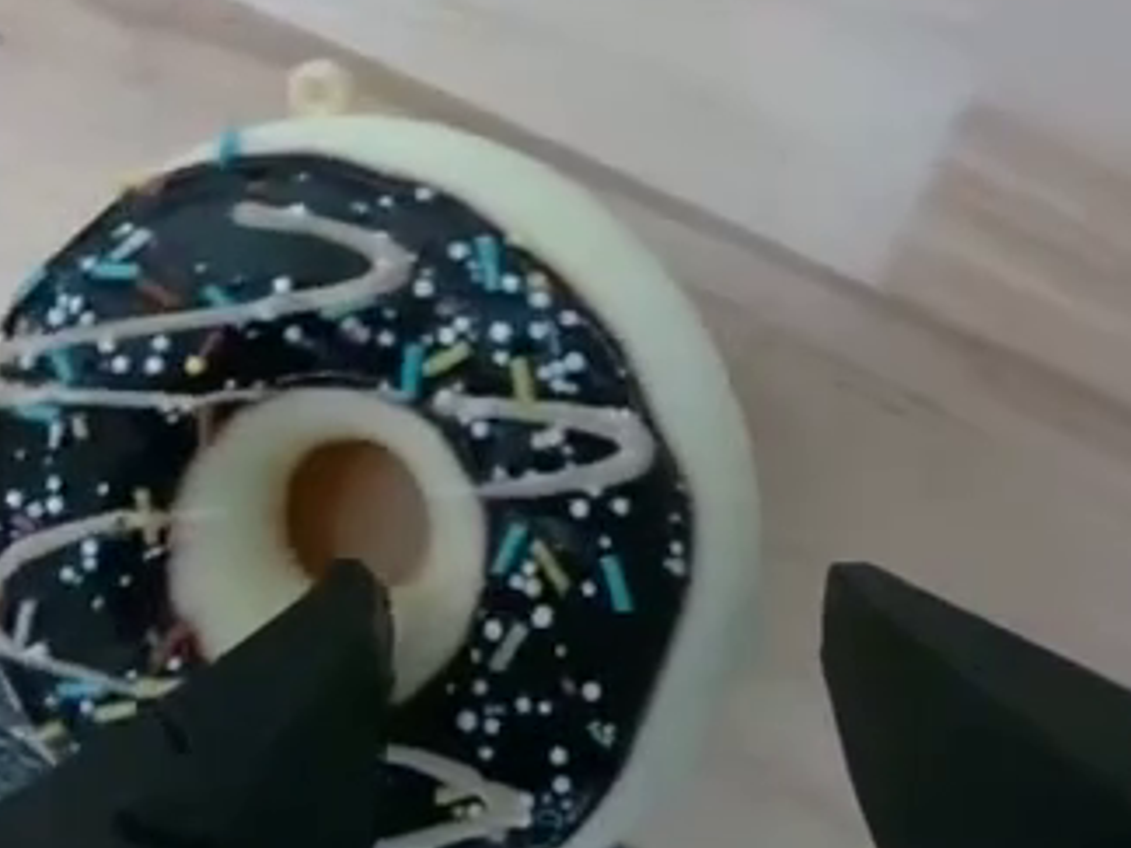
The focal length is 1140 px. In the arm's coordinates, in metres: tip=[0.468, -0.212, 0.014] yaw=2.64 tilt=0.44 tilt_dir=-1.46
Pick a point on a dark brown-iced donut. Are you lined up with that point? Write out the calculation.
Dark brown-iced donut: at (553, 532)
Spot straight below the gripper: (619, 605)
Gap right in the image: about -0.004 m
Gap up in the image: about 0.008 m
Image right, in the arm's axes = (cos(yaw), sin(yaw)) = (cos(2.64), sin(2.64)) = (-0.877, 0.481)
Image up, in the arm's axes = (-sin(yaw), cos(yaw)) = (-0.481, -0.877)
Move = gap right * image right + gap up * image up = -0.004 * (-0.877, 0.481) + 0.008 * (-0.481, -0.877) = (0.000, -0.009) m
Target = tip + move = (0.468, -0.212) + (0.000, -0.009) = (0.468, -0.221) m
Distance to move = sqrt(0.000^2 + (-0.009)^2) = 0.009 m
Lined up (within 0.02 m)? 0.009 < 0.02, so yes
